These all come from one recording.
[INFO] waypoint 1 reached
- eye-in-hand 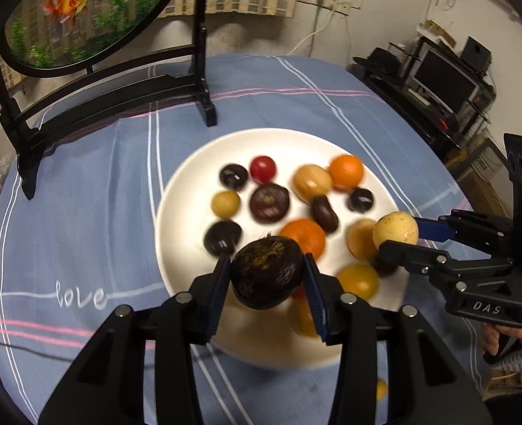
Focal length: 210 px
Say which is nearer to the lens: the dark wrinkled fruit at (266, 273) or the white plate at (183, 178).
the dark wrinkled fruit
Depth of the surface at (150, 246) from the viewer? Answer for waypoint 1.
7.4 in
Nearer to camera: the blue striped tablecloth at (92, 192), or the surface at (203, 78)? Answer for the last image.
the blue striped tablecloth at (92, 192)
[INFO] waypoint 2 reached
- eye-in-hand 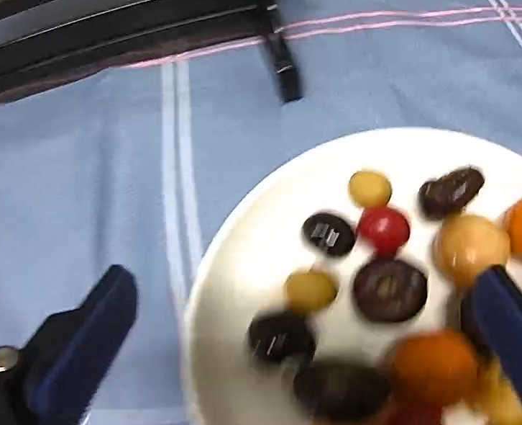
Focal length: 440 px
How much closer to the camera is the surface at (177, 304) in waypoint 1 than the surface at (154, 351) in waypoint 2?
6.9 in
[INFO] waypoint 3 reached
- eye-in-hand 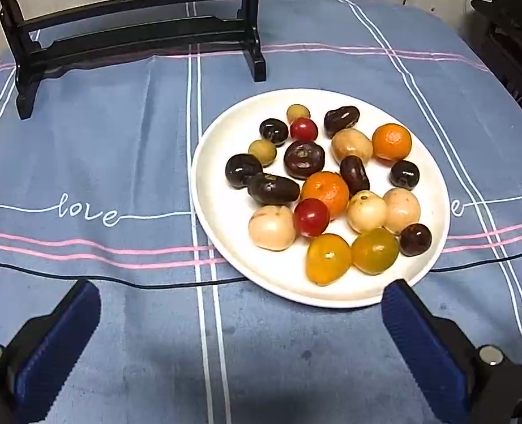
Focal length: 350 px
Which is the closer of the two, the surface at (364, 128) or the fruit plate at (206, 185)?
the fruit plate at (206, 185)
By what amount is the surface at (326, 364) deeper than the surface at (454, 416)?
7.8 in
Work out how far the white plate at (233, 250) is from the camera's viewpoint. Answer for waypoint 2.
9.5 in
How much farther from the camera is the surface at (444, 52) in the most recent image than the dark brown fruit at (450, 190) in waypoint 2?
10.6 in
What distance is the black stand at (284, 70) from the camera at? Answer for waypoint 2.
12.4 in
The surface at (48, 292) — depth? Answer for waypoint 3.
10.4 in
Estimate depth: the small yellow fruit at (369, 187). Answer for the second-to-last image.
10.1 in
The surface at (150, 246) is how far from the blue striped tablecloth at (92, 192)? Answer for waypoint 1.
4.6 in
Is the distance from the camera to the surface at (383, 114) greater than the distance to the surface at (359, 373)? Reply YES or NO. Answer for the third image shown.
YES
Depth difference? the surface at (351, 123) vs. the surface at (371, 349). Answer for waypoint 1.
10.8 in
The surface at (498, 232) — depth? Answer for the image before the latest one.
8.9 in
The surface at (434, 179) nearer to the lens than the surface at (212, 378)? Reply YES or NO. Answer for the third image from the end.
NO
